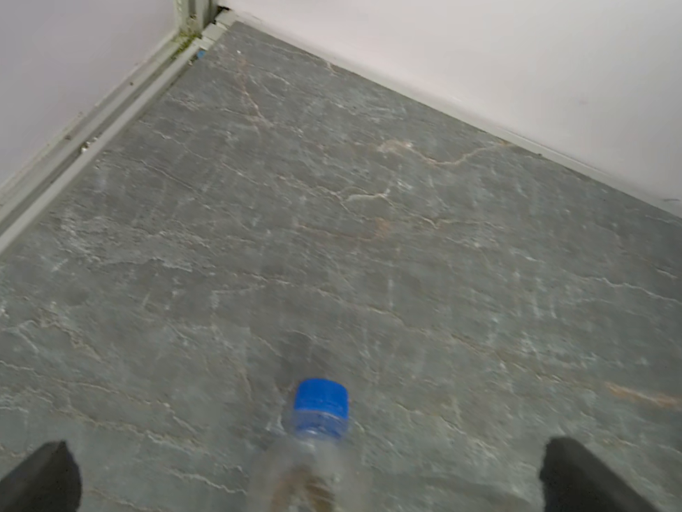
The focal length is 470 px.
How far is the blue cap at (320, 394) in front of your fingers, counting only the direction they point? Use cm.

12.4 cm

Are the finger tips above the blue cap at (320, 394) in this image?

no

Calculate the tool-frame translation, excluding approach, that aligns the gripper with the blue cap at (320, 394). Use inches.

right 0.5 in, down 4.5 in

